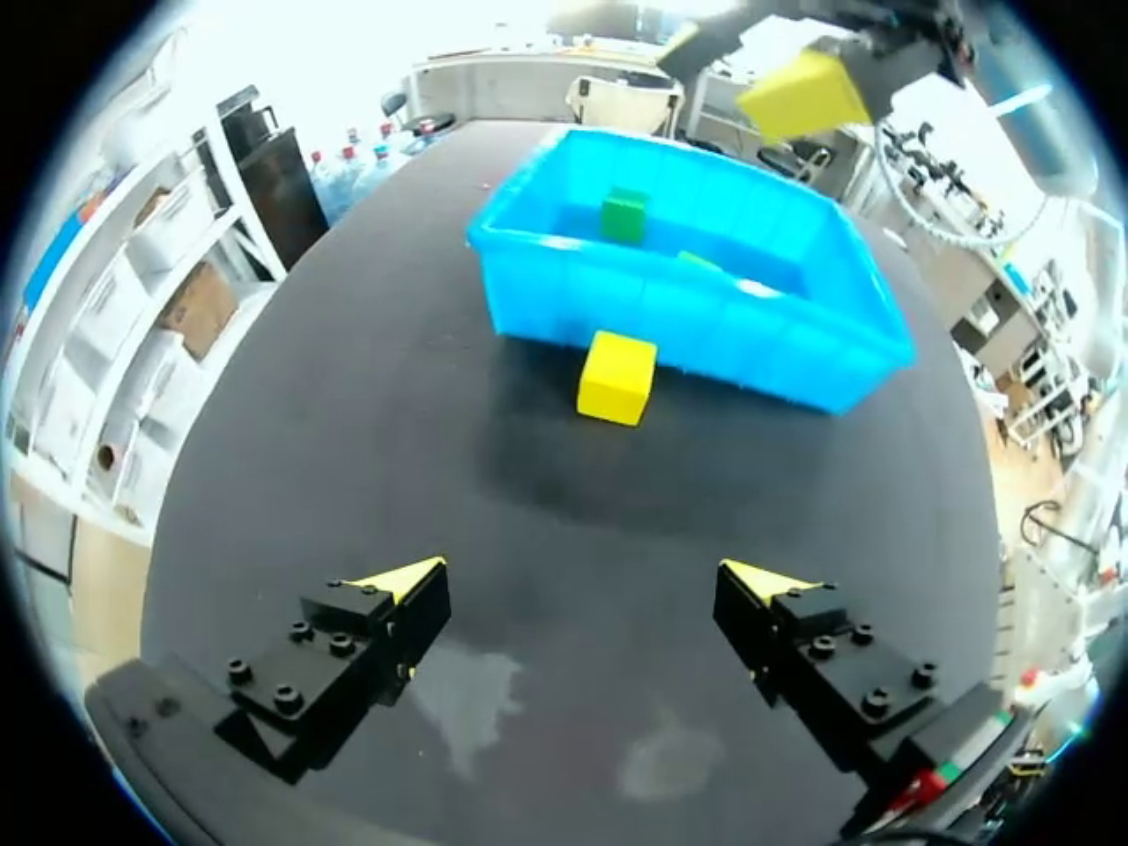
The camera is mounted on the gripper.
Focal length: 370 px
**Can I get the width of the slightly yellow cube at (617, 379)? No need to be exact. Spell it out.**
Three centimetres

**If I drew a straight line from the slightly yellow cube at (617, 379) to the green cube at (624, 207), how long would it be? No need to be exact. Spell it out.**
Fourteen centimetres

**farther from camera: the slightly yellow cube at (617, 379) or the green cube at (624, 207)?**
The green cube

